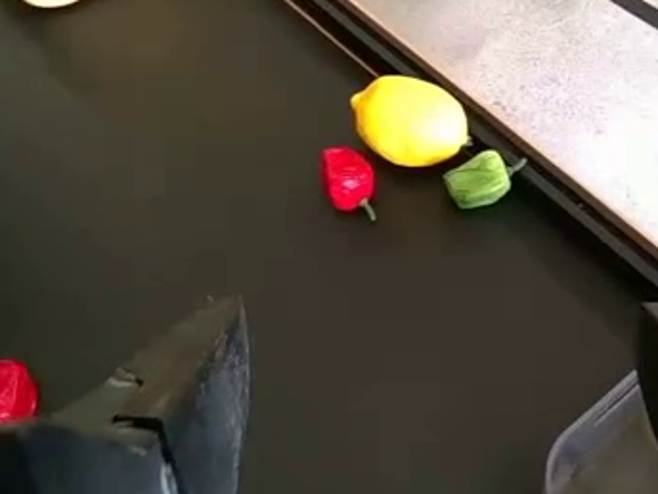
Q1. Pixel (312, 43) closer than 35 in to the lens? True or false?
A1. true

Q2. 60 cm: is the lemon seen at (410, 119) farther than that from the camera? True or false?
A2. false

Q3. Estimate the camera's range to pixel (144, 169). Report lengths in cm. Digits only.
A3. 40.3

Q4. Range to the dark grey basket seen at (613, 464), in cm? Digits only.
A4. 27.4

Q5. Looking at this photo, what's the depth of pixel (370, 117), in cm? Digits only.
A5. 36.2

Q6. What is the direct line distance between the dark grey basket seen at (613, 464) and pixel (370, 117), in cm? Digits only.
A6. 22.4

